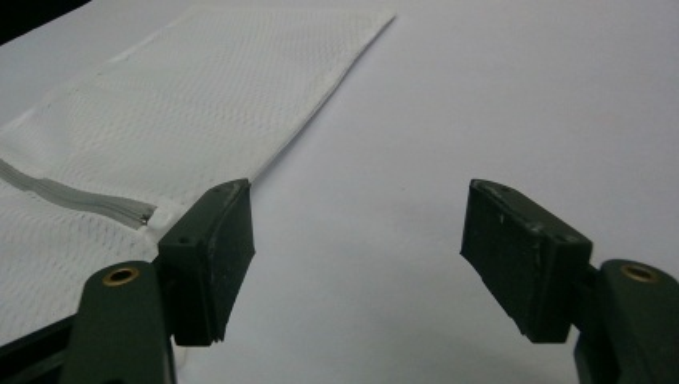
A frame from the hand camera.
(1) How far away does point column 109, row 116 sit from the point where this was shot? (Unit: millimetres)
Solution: 311 mm.
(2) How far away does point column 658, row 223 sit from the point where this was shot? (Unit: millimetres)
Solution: 152 mm.
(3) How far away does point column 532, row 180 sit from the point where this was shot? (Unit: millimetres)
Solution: 181 mm.
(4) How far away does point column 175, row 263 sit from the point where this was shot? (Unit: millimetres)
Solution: 69 mm.
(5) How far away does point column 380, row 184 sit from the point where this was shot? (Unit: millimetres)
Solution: 198 mm.
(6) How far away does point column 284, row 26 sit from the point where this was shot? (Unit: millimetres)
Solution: 388 mm.
